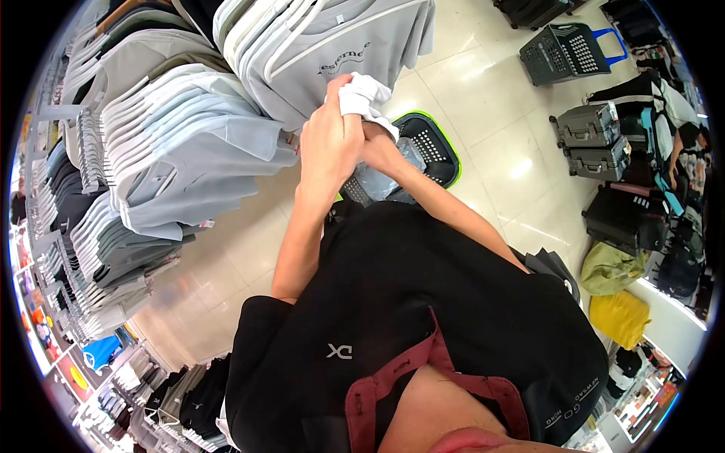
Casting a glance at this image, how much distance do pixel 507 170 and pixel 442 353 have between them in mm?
1756

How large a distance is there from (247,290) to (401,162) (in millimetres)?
1773

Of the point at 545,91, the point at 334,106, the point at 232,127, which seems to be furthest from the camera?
the point at 545,91

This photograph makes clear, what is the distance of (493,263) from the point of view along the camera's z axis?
28.7 cm

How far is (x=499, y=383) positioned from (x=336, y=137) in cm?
26.3

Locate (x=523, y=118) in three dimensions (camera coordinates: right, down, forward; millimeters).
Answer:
(1304, -872, 1476)

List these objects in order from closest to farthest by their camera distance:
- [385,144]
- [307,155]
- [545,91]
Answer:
[307,155] → [385,144] → [545,91]

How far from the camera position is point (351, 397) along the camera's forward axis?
128 mm

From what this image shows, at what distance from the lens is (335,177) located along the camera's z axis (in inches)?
9.54

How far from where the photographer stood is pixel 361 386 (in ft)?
0.44

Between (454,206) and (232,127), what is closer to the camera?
(454,206)

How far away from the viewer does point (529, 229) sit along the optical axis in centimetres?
164.7

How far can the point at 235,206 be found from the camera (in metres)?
0.99

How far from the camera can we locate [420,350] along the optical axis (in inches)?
6.84

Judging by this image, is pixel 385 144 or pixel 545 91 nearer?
pixel 385 144

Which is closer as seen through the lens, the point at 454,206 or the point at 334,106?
the point at 334,106

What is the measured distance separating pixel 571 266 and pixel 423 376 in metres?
2.87

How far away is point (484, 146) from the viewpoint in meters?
1.46

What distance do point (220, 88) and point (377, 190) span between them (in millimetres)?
1140

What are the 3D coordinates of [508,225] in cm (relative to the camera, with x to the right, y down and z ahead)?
(112.7, 2.3, 162.1)

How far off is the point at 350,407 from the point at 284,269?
228 mm

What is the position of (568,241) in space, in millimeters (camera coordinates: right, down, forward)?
(2192, 209, 1818)

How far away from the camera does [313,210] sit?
25.8 centimetres
